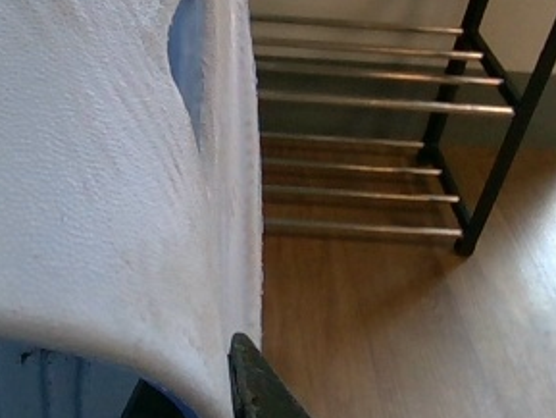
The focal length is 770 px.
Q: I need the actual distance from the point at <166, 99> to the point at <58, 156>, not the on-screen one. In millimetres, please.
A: roughly 17 mm
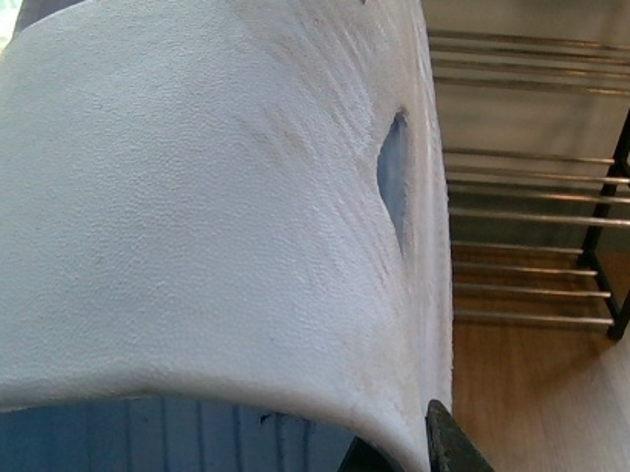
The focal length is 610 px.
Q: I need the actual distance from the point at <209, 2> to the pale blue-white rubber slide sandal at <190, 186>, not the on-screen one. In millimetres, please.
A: roughly 29 mm
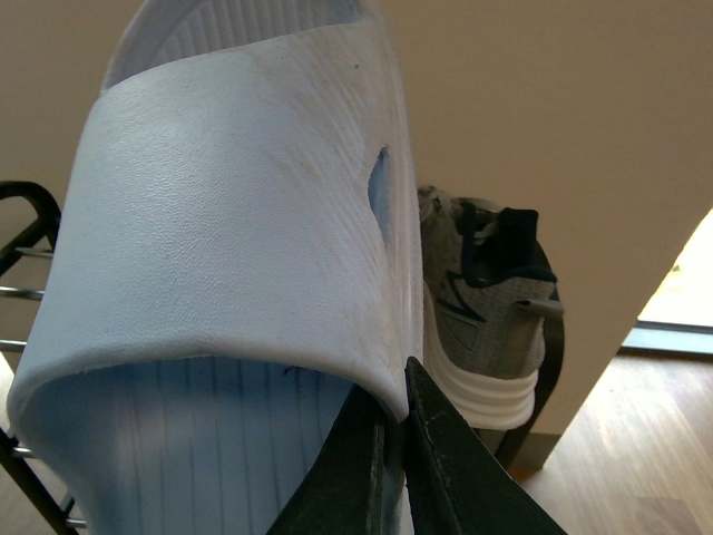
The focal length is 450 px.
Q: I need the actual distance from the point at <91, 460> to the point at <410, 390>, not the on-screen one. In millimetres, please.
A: roughly 81 mm
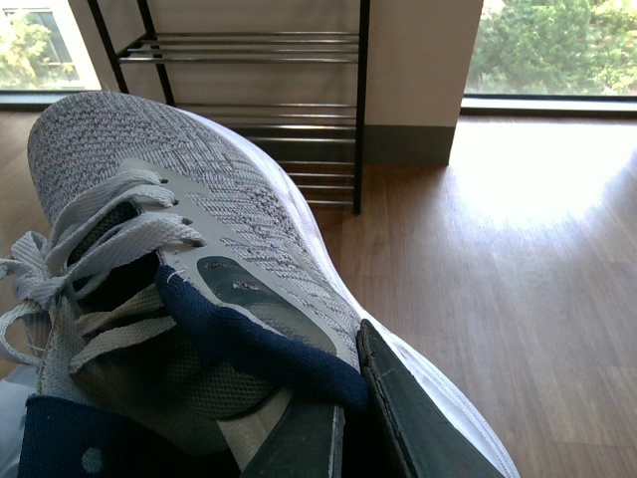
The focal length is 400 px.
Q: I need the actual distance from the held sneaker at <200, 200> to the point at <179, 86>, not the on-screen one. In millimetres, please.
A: roughly 1011 mm
